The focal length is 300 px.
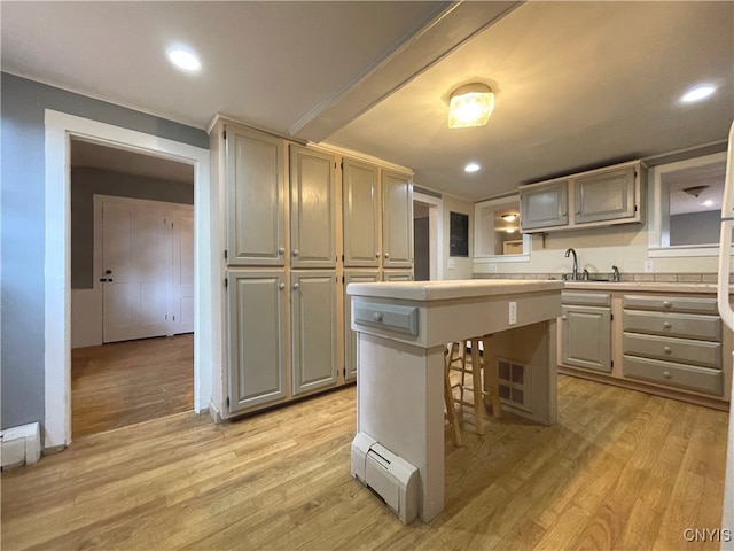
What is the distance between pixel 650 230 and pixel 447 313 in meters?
2.95

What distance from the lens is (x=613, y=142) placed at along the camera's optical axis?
8.19ft

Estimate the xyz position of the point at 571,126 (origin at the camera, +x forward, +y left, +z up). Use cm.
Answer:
(223, -154, 112)

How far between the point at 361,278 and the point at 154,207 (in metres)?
3.79

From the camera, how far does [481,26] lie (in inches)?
48.4

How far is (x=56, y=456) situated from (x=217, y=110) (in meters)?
2.27

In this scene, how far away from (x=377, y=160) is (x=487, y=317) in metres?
2.03

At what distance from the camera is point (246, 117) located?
2.02m

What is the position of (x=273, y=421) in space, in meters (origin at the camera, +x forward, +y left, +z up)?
(2.10, 0.66, -1.03)

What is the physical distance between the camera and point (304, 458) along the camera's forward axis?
167cm

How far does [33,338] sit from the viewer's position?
168 centimetres

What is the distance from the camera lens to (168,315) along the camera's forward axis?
4695mm

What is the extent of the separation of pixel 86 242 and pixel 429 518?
17.1ft

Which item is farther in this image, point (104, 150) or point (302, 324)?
point (104, 150)

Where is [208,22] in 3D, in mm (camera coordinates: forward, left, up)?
(1251, 671, 1068)

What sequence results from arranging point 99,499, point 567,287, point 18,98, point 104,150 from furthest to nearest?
point 104,150
point 567,287
point 18,98
point 99,499

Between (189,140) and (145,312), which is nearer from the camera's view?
(189,140)

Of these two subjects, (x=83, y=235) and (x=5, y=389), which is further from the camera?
(x=83, y=235)

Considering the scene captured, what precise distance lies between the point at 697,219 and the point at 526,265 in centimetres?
485

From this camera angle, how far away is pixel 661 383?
2.44 meters

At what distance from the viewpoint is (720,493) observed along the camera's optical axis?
136 centimetres

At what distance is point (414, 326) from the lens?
1211mm

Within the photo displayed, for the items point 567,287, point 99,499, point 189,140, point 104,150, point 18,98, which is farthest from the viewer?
point 104,150
